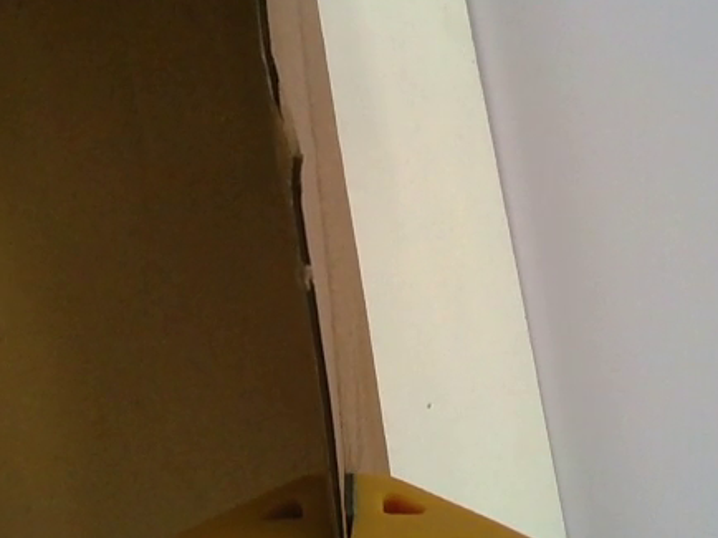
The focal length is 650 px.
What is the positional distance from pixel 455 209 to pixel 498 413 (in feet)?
0.356

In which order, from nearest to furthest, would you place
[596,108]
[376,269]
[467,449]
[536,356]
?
[376,269] → [467,449] → [596,108] → [536,356]

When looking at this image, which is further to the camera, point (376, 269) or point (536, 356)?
point (536, 356)

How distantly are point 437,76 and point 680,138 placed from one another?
0.143 meters

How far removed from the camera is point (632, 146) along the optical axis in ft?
1.190

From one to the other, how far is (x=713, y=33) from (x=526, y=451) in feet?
0.782

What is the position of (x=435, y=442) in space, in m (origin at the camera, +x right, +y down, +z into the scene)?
(0.033, 0.076, 0.282)

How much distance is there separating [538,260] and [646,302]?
0.067m

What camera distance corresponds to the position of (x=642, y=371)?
397mm

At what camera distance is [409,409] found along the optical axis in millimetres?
268

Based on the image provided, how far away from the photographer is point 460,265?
313 millimetres

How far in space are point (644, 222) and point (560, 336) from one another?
9.2 cm

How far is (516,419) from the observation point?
1.162 feet

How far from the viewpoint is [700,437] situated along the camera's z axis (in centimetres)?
38.8

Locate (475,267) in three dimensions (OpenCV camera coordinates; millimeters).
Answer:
(58, -1, 326)

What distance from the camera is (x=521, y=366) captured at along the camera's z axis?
0.363 m

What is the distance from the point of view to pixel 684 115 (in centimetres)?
34.4

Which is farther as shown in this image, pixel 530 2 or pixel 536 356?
pixel 536 356

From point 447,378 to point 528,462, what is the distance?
0.105m

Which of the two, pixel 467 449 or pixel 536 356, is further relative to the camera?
pixel 536 356

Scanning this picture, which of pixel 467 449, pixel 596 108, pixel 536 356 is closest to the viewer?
pixel 467 449

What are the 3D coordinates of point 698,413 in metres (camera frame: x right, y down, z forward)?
(0.202, 0.086, 0.385)

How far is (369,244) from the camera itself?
0.830 ft
